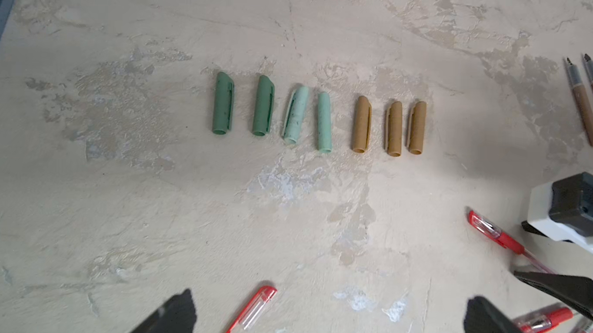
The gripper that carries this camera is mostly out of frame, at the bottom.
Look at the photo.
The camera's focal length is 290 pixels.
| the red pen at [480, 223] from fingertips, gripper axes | 0.166 m right, then 0.121 m down, then 0.182 m forward |
